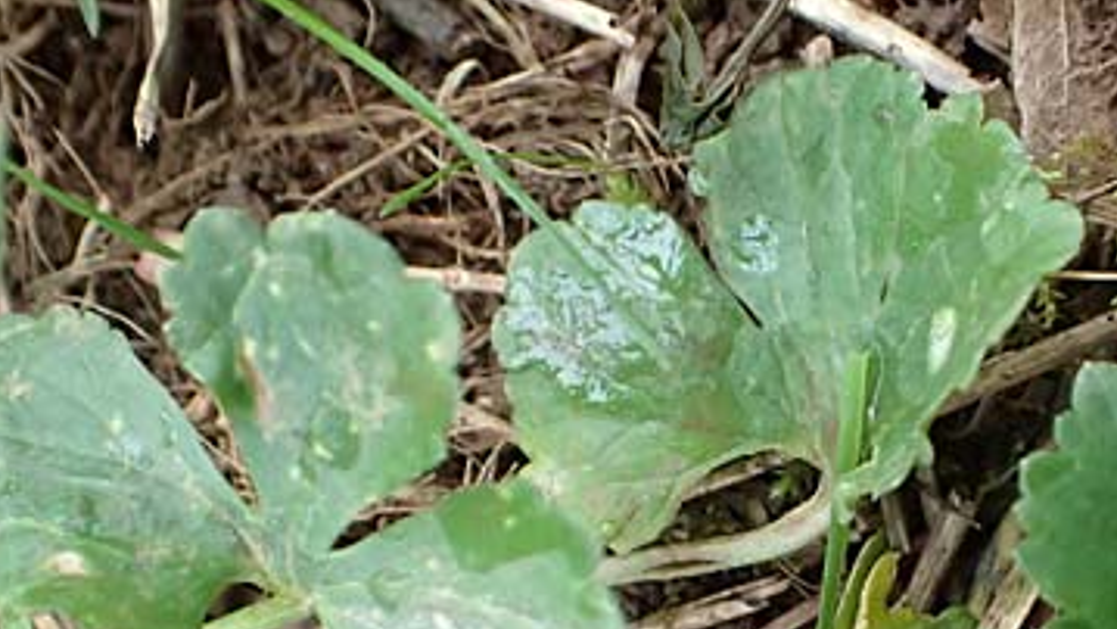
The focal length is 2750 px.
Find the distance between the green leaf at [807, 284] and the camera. I'd say 19.0 centimetres.
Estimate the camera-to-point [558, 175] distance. It's 20.4 centimetres away.
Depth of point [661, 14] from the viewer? 20.5 centimetres or so.
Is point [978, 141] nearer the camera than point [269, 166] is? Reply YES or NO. YES.
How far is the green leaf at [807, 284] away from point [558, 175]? My estimate is 2.5 centimetres.
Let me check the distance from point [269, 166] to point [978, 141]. I get 6.1 centimetres.
